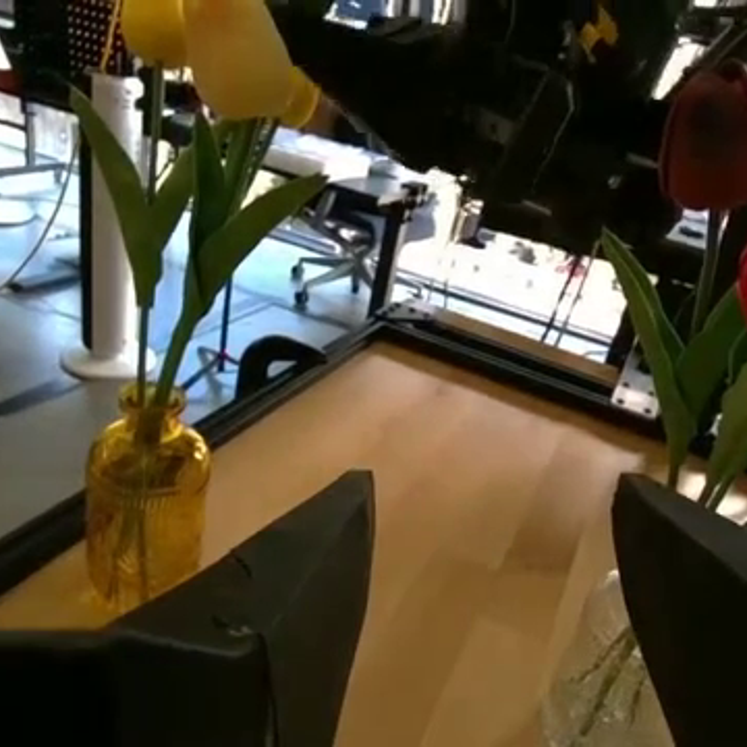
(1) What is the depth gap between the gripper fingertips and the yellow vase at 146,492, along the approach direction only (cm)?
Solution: 22.0
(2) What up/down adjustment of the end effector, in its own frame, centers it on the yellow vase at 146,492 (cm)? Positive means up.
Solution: -12.4
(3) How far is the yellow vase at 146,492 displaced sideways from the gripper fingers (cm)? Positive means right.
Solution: -16.2
